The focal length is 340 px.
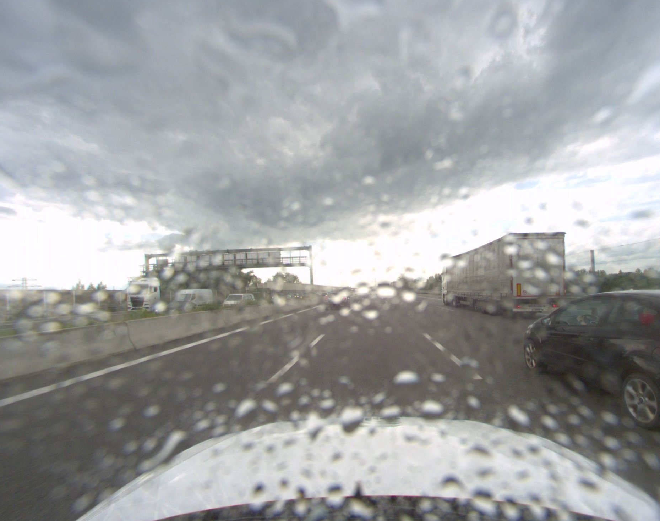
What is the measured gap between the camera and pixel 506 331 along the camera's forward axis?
10947mm

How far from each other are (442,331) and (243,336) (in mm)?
6943

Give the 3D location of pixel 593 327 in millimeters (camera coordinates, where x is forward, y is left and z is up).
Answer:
(3817, -3215, -798)

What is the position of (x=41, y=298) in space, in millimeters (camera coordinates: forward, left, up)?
(41002, 30966, -4295)

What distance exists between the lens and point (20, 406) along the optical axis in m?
5.18

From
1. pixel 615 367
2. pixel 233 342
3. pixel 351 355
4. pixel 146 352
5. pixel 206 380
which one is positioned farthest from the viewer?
pixel 233 342

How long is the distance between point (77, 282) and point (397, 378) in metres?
78.9

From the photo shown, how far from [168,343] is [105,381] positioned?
14.8ft

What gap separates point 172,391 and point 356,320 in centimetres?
1190

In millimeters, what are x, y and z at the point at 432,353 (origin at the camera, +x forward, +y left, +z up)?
(7703, -2430, -2142)

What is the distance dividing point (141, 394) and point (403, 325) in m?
10.4

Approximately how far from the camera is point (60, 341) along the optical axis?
314 inches

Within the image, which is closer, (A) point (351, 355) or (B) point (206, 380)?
(B) point (206, 380)

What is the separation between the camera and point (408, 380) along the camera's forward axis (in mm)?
5450

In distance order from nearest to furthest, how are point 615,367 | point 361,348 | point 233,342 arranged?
point 615,367 → point 361,348 → point 233,342

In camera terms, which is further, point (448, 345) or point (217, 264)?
point (217, 264)

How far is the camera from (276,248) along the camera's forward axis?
53.4 metres

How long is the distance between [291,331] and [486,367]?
8.34 m

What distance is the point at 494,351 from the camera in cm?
761

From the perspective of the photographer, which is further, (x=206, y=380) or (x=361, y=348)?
(x=361, y=348)

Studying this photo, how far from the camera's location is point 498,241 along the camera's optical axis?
55.1 ft

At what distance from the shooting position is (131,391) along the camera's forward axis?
5658 millimetres

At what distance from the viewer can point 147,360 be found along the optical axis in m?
8.21
